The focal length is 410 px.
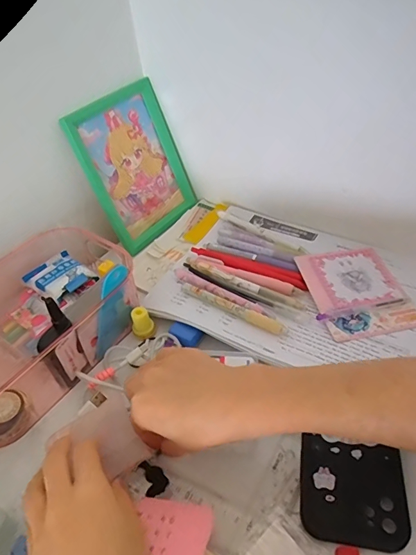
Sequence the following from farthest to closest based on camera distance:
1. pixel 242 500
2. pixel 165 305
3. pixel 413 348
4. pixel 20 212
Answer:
1. pixel 20 212
2. pixel 165 305
3. pixel 413 348
4. pixel 242 500

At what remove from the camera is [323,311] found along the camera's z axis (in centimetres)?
42.1

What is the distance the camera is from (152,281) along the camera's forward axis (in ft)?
1.62

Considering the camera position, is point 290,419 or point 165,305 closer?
point 290,419

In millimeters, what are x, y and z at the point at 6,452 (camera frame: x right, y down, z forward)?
(-180, 156, 368)

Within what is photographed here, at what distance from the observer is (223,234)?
1.749 ft

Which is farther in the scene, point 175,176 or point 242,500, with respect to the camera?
point 175,176

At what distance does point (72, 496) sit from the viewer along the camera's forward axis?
0.26 meters

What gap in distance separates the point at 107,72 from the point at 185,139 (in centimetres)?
14.0

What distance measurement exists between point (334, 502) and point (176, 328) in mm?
207

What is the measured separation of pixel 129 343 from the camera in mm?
439

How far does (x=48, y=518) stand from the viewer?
25.6 cm

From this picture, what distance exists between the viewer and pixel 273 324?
40.6 cm

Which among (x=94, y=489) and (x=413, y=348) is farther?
(x=413, y=348)

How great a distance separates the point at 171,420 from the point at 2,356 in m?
0.23

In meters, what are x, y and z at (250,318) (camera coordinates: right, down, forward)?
(0.042, 0.041, 0.413)

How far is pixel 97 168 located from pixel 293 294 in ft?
0.90

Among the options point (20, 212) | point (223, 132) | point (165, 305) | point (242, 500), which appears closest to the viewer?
point (242, 500)

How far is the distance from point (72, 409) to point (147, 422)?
0.460ft

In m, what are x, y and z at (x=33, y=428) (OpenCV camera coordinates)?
(-0.162, 0.140, 0.381)

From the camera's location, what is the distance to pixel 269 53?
444 mm

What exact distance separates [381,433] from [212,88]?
43.1 centimetres

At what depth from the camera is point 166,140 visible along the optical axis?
1.822 feet
